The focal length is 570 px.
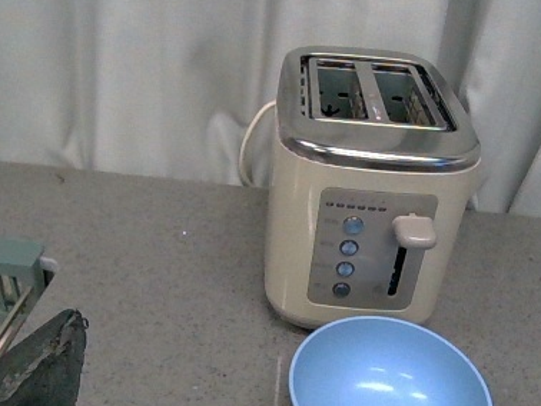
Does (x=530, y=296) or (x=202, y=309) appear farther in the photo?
(x=530, y=296)

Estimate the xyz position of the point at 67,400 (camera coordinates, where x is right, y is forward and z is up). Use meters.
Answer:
(-0.033, 0.090, -0.032)

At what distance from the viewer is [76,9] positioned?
0.62 metres

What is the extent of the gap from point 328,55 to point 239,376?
0.31 meters

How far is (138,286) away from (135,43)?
26.8cm

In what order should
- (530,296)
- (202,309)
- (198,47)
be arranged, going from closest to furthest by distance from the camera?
(202,309) < (530,296) < (198,47)

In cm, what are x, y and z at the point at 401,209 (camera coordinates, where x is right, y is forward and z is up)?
(9.4, 41.0, -0.5)

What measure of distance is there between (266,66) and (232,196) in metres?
0.16

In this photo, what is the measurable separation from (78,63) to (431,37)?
15.23 inches

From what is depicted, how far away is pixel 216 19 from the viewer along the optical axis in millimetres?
605

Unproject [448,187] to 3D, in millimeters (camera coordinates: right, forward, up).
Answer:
(125, 405, 10)

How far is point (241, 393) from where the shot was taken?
43.1 centimetres

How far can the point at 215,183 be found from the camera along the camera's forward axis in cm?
70.3

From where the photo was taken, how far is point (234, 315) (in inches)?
19.85

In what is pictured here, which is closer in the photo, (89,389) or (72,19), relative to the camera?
(89,389)

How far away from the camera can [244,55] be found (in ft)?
2.07

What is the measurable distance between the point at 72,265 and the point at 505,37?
0.48m

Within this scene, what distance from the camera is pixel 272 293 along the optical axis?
484mm

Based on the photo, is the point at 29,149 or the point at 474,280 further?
the point at 29,149

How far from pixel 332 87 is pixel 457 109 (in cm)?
12.0

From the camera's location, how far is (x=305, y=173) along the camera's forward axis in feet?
1.35

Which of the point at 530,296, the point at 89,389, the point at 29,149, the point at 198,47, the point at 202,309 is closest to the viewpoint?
the point at 89,389

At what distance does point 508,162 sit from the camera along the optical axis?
0.66 metres
